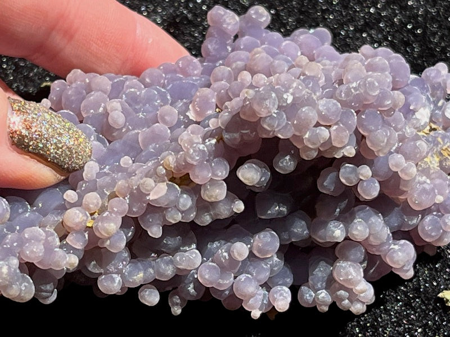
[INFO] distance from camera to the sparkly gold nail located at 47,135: 14 centimeters.
